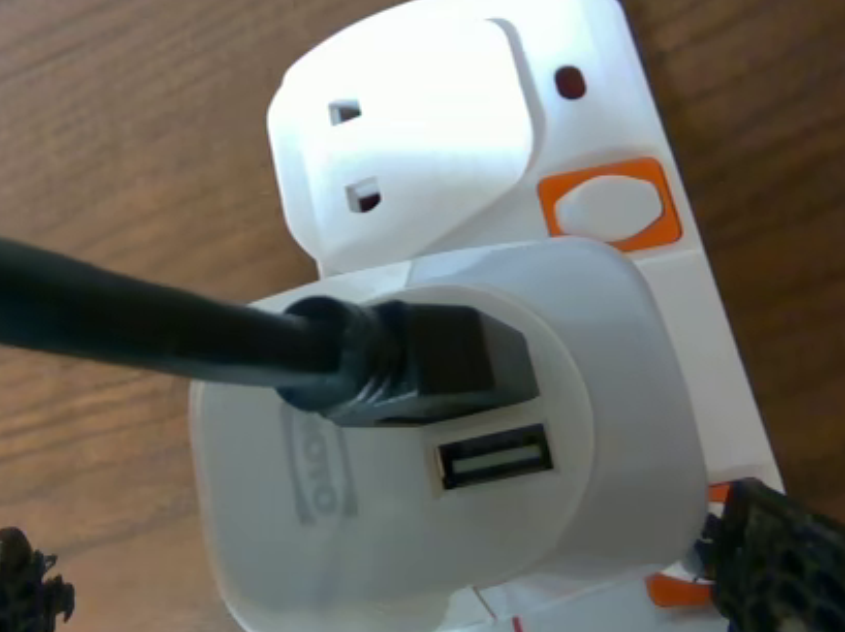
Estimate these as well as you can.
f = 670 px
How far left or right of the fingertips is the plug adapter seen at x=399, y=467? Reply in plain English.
Just about 0.006 meters right.
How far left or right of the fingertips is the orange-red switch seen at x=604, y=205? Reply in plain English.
Just about 0.042 meters right.
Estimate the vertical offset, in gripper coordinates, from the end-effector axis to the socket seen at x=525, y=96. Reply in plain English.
Shift 0.059 meters up.
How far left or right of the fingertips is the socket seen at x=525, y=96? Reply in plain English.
Just about 0.029 meters right.
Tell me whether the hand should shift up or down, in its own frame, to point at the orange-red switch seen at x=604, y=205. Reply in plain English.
Shift up.
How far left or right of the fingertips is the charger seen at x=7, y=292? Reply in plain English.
Just about 0.016 meters left.
